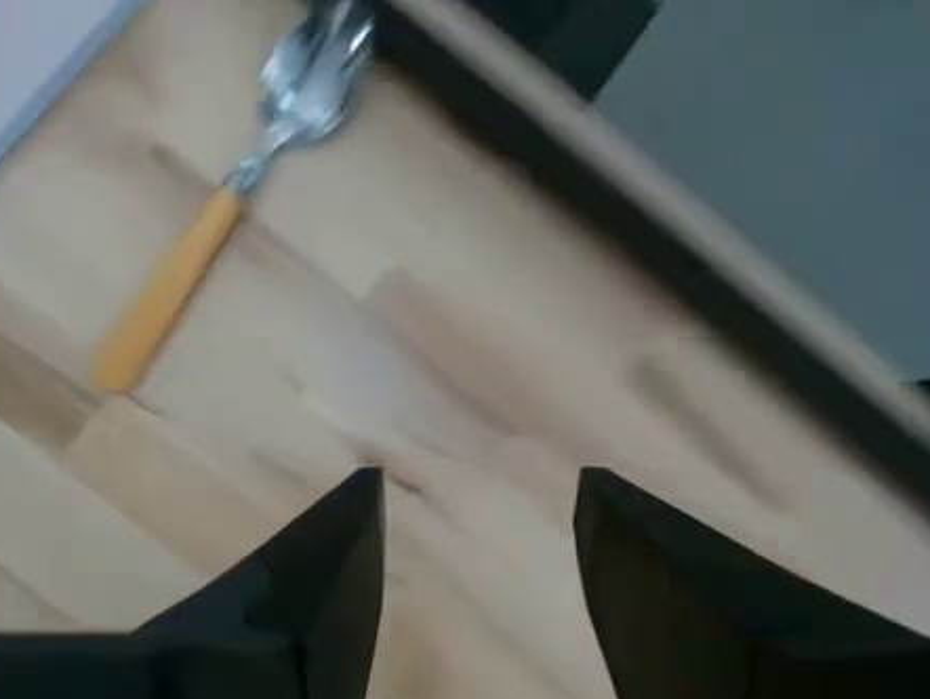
(1) Which border of the image, left or right, is nearer to the spoon at 308,76?
Solution: left
(2) Is it wrong to say the spoon at 308,76 isn't to the right of the orange handle at 125,354?
Solution: yes
(3) Should a rope on the orange handle at 125,354 be pulled leftwards to centre it in the frame?
Solution: no
(4) Using screen coordinates where y increases downward, is the dy needed to move a cursor from the orange handle at 125,354 to the spoon at 308,76 negative or positive?
Solution: negative
(5) A graduated filter darkens the photo progressively toward its top edge. Which of the orange handle at 125,354 or the spoon at 308,76 gets darkened more?
Solution: the spoon
